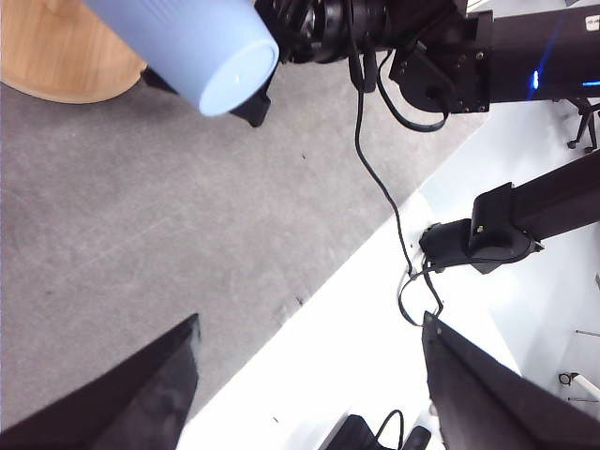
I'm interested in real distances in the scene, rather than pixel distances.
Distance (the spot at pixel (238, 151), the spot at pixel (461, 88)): 9 in.
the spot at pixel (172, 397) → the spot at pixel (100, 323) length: 10 in.
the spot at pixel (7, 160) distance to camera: 12 in.
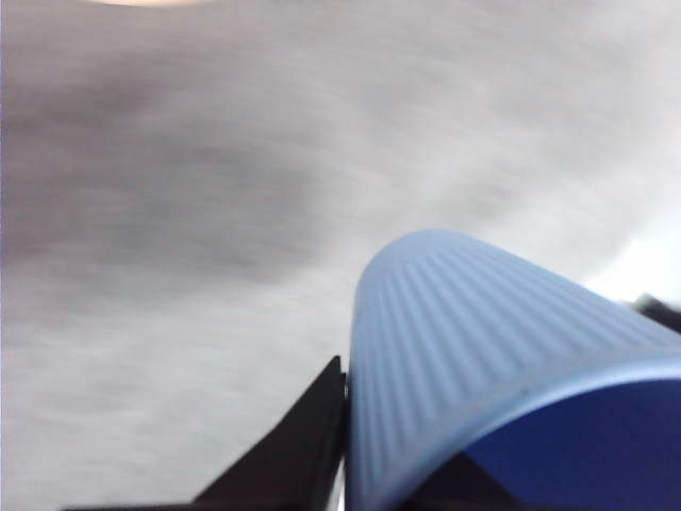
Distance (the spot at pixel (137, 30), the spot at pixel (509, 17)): 8 in.
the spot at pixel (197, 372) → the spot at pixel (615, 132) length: 13 in.
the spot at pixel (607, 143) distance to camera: 14 in.
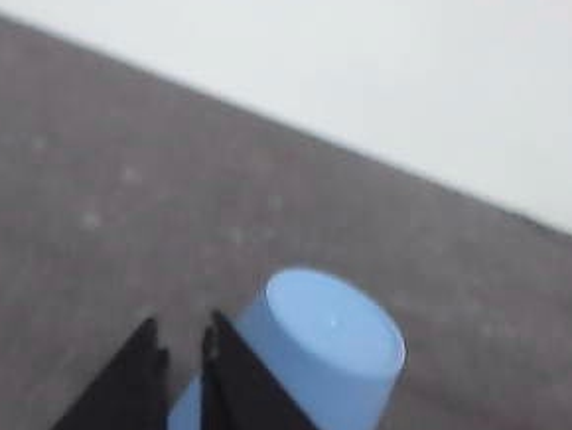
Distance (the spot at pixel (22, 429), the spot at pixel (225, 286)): 7 in.
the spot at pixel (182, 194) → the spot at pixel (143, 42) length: 8 in.
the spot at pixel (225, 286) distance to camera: 21 in.
